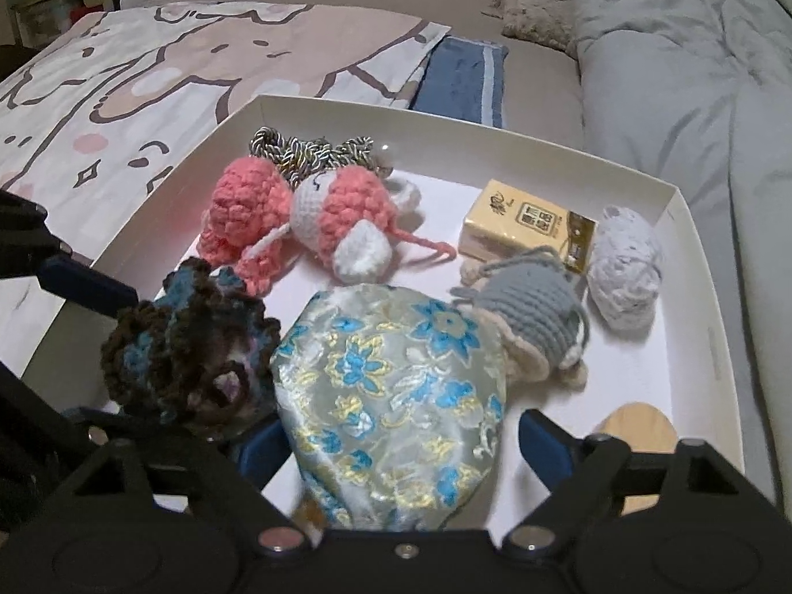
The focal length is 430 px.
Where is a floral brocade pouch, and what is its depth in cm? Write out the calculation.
Pixel: (389, 382)
Edges: (279, 404), (502, 410)
Apparent size = √((502 - 279)² + (410 - 404)²) = 223 px
Actual size ≈ 6.4 cm
Distance from the camera = focal length × actual size / apparent size = 430 × 6.4 / 223 = 12.3 cm
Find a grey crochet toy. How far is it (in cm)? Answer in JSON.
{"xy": [527, 296], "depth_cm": 18.0}
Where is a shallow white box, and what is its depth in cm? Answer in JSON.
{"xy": [680, 368], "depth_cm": 20.8}
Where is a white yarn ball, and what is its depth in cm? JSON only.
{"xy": [626, 257], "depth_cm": 21.4}
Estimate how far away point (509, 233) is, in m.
0.233
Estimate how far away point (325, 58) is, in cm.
40.4
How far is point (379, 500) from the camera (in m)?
0.098
